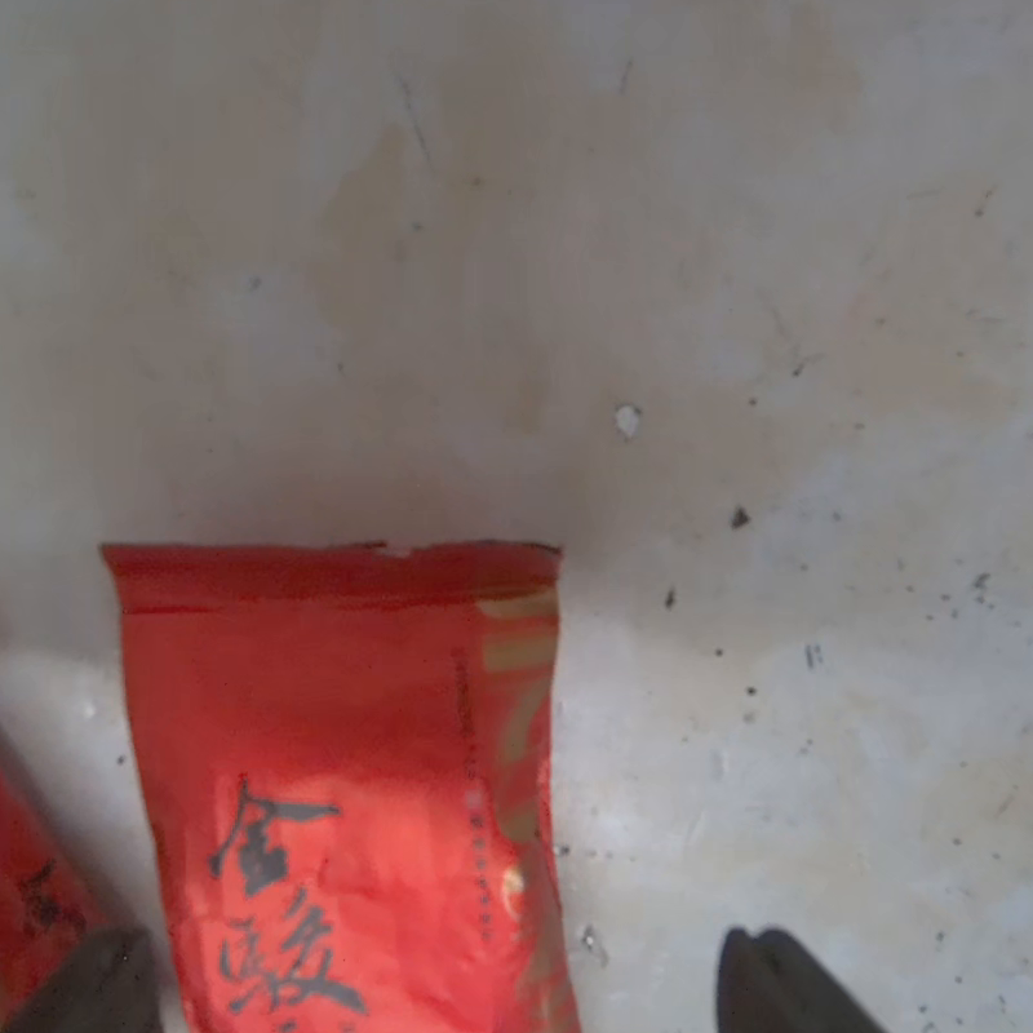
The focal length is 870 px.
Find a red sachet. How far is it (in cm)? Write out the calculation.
Location: (335, 683)
Edge pixels: (161, 874), (551, 855)
Size in the image = √((551 - 161)² + (874 - 855)²) = 390 px
True size ≈ 4.9 cm
Distance = focal length × true size / size in the image = 870 × 4.9 / 390 = 10.9 cm
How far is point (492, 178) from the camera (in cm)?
10.4
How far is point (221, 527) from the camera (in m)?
0.114
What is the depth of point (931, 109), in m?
0.106
